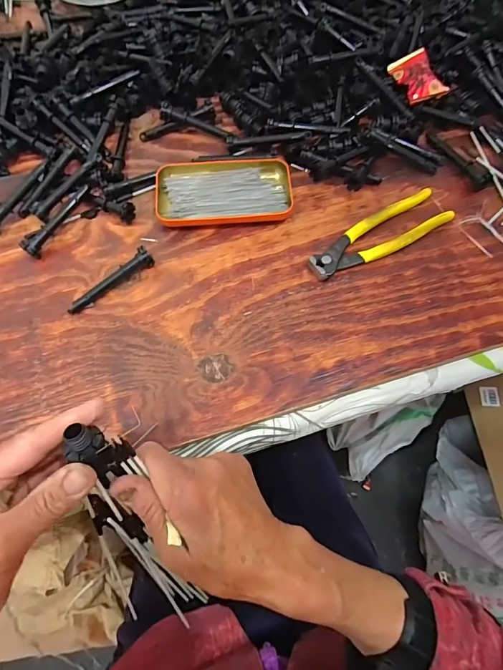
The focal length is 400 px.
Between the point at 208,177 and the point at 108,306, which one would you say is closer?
the point at 108,306

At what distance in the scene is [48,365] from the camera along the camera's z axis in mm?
371

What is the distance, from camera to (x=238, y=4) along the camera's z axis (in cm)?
55.5

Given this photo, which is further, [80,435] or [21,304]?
[21,304]

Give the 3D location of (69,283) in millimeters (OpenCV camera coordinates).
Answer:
(-184, -53, 407)

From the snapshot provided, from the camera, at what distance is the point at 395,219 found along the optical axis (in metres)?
0.448

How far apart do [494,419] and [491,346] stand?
0.540m

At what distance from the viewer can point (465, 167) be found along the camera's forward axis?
0.463m

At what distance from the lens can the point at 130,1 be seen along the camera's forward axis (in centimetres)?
58.2

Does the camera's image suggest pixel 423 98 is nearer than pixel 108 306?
No

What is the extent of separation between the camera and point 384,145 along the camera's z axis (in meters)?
0.469

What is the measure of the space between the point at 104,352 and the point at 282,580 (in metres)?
0.243

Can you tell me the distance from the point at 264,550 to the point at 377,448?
69.5cm

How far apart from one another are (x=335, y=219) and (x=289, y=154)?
3.79 inches

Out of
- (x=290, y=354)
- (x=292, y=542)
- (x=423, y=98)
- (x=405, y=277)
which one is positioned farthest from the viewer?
(x=423, y=98)

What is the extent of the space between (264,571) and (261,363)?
6.71 inches

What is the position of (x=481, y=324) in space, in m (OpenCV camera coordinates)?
(0.224, -0.010, 0.390)

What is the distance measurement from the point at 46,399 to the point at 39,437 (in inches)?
5.24

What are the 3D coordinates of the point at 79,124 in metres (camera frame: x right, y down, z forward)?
(-0.202, -0.248, 0.470)

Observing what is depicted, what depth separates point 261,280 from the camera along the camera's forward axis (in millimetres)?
409

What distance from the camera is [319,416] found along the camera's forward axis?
0.374m

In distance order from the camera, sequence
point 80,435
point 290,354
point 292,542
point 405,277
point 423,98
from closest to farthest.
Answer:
1. point 80,435
2. point 292,542
3. point 290,354
4. point 405,277
5. point 423,98

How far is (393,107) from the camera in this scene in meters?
0.487
